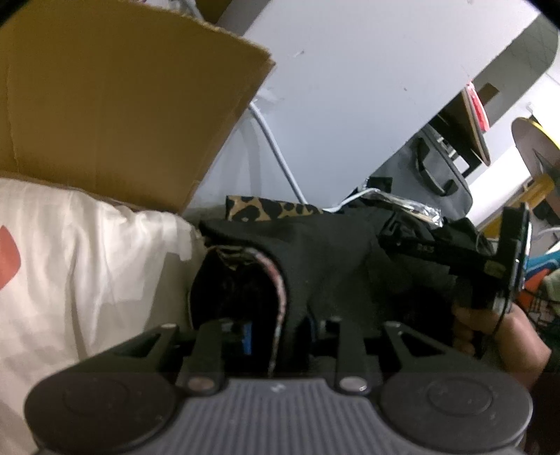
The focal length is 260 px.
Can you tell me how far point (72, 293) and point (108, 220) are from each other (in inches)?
3.06

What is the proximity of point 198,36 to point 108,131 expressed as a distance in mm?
133

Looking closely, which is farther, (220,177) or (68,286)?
(220,177)

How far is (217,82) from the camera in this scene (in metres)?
0.188

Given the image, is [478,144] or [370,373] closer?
[370,373]

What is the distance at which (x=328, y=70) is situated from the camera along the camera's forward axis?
22.5cm

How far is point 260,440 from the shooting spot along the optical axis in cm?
4.0

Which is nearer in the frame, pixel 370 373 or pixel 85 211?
pixel 370 373

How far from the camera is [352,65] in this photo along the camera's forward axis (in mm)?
223

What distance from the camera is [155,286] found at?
21.4cm

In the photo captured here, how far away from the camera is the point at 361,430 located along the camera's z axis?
0.041 metres

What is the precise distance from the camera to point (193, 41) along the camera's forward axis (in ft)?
0.487

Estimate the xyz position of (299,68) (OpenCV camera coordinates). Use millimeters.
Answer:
(22, -181, 217)

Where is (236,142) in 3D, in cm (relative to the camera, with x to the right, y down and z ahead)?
(-4.8, -11.7, 27.2)

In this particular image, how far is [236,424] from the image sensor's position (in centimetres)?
4.4

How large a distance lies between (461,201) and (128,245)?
69.0 centimetres

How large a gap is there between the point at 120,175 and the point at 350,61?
11.37 inches
